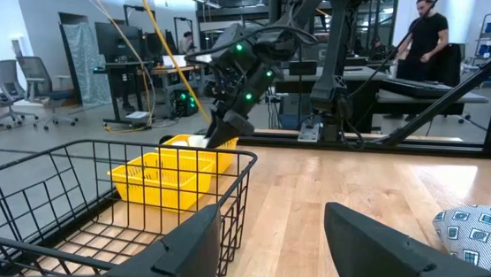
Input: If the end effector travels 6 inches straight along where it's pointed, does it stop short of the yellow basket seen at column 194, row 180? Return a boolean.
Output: True
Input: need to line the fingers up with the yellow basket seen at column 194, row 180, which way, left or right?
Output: left
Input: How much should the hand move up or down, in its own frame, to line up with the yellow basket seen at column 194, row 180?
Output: 5.6 inches down
